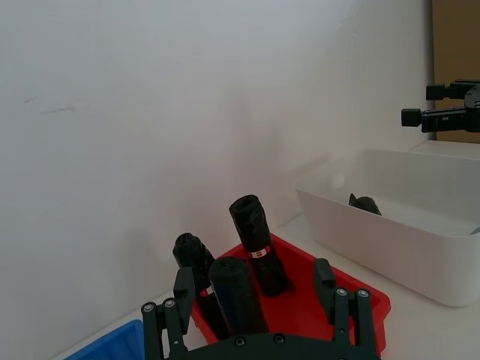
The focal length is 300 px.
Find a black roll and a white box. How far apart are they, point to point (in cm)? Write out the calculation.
Black roll: pixel (247, 213), depth ≈ 39.1 cm
White box: pixel (421, 245), depth ≈ 33.1 cm
Difference in the image plane ≈ 19.7 cm
Depth difference = 39.1 − 33.1 = 6.0 cm
Distance = √(difference in the image plane² + depth difference²) = √(19.7² + 6.0²) = 20.6 cm
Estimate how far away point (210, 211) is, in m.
0.556
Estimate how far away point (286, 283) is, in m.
0.446
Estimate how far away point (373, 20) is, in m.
0.664
